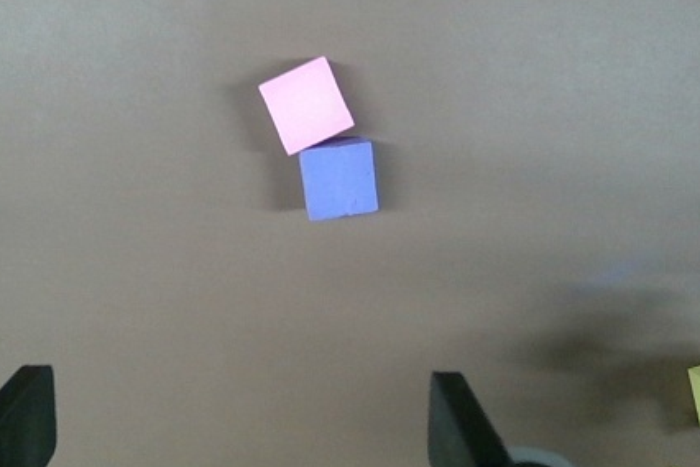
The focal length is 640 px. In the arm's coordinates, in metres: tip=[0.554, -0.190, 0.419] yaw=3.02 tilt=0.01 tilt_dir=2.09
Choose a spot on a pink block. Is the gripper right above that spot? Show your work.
Pink block: at (304, 99)
Going straight down, the gripper lands at: (268, 185)
Offset right in the picture ≈ 0.033 m
Offset up in the picture ≈ 0.078 m
Picture right, in the arm's axes = (cos(yaw), sin(yaw)) = (cos(3.02), sin(3.02)) = (-0.993, 0.121)
Picture up, in the arm's axes = (-sin(yaw), cos(yaw)) = (-0.121, -0.993)
Move = offset right × picture right + offset up × picture up = 0.033 × (-0.993, 0.121) + 0.078 × (-0.121, -0.993) = (-0.042, -0.073) m
Goal = tip + move = (0.554, -0.190) + (-0.042, -0.073) = (0.512, -0.263) m
Length of the move = √((-0.042)² + (-0.073)²) = 0.084 m
Lined up (within 0.02 m)? 0.084 ≥ 0.02, so no
